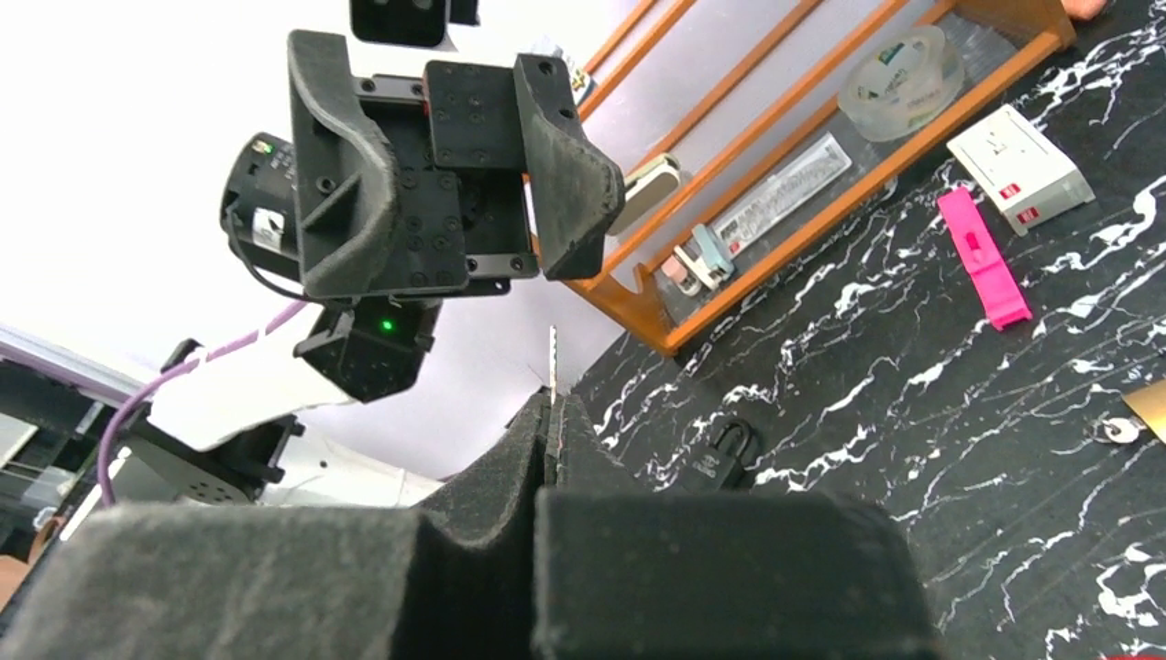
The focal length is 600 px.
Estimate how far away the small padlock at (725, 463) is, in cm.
60.0
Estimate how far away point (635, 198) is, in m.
0.631
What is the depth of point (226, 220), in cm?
29.4
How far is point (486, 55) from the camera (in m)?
0.688
